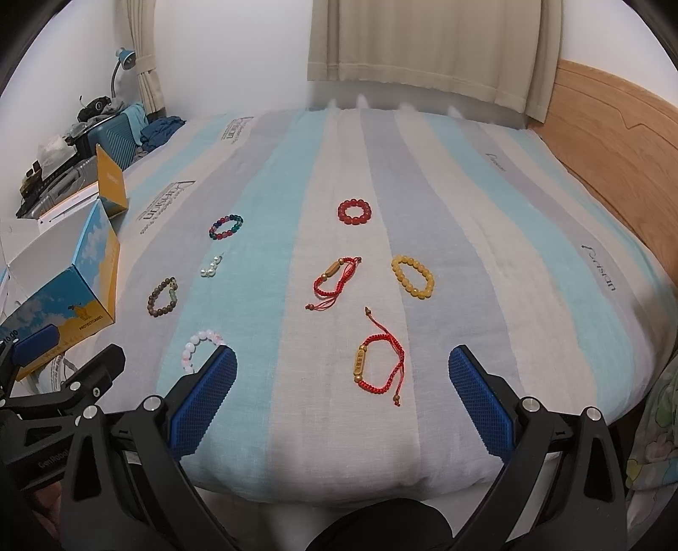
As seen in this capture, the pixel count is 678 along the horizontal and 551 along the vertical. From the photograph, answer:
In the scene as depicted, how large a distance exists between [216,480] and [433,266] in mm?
386

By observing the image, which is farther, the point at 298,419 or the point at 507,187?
the point at 507,187

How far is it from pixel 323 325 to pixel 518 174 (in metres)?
0.849

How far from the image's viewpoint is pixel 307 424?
0.219 m

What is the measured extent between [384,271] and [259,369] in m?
0.210

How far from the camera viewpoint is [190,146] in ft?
2.680

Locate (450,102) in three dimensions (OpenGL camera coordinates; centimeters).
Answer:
(53.0, 88.5, -104.2)

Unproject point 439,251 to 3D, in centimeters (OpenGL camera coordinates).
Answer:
(14.8, 3.9, -39.7)

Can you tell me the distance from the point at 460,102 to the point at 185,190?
4.262 feet

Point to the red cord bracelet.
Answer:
(379, 366)

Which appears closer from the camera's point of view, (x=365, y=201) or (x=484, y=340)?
(x=484, y=340)

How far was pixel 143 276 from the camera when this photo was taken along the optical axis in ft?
1.099

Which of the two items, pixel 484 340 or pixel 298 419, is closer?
pixel 298 419

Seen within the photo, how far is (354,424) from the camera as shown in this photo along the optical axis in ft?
0.726

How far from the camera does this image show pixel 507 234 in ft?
1.453

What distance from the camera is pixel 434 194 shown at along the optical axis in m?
0.541

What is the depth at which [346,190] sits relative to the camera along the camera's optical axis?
538 mm

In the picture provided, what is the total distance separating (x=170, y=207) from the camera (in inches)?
19.53
